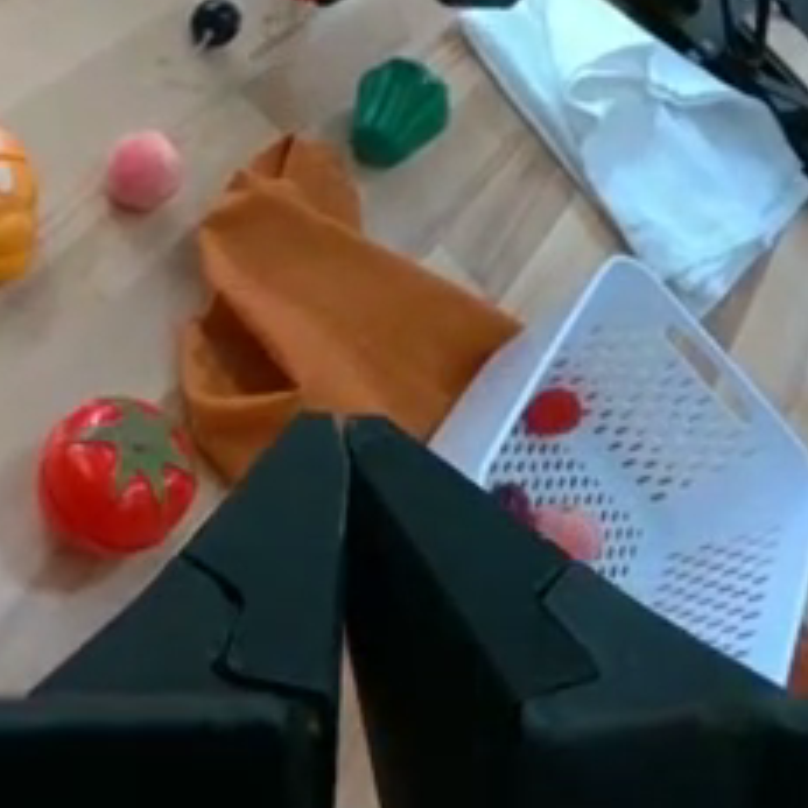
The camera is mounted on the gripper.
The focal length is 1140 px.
Query: If the red cherry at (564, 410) were picked up and set down at the tomato at (113, 456), which way would it have moved across the image: left or right?
Result: Left.
Query: Pick the white perforated plastic container at (687, 463) as your reference: is the tomato at (113, 456) to the left or to the right in the frame?
Result: Left.
Query: Is the tomato at (113, 456) over 3.1 cm across?
Result: Yes.
